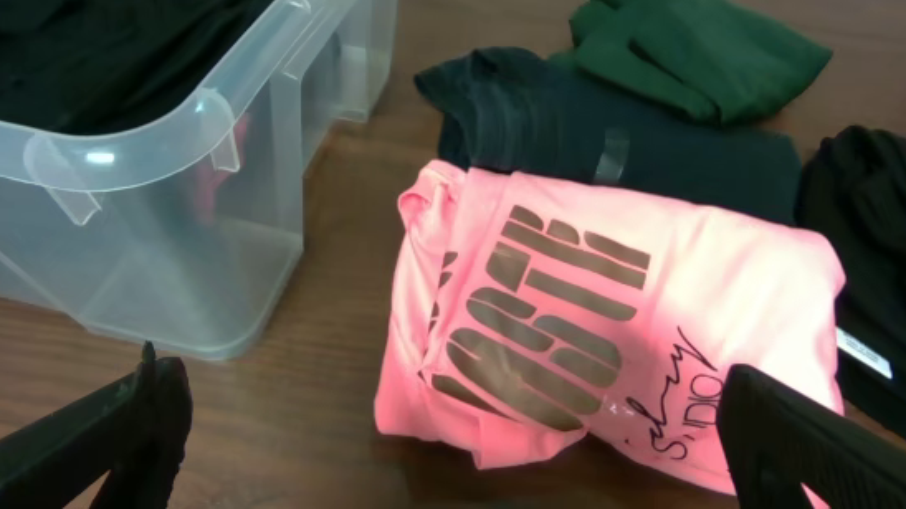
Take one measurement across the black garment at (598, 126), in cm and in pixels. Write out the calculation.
Physical size ≈ 20.8 cm
Edge pixels: (426, 97), (799, 161)
Size in the image = √((799 - 426)² + (161 - 97)²) = 378 px
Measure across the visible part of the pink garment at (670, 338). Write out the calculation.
Physical size ≈ 16.6 cm
Edge pixels: (391, 306), (835, 357)
Size in the image = √((835 - 391)² + (357 - 306)²) = 447 px
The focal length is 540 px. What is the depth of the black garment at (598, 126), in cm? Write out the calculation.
Distance = focal length × physical size / size in the image = 540 × 20.8 / 378 = 29.7 cm
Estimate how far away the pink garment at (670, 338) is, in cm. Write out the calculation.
Distance = focal length × physical size / size in the image = 540 × 16.6 / 447 = 20.1 cm
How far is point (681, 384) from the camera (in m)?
0.19
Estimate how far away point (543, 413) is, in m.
0.19
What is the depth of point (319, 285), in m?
0.26
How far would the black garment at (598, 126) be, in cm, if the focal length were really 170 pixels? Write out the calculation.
Distance = focal length × physical size / size in the image = 170 × 20.8 / 378 = 9.4 cm
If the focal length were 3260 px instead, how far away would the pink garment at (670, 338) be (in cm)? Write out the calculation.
Distance = focal length × physical size / size in the image = 3260 × 16.6 / 447 = 121.1 cm
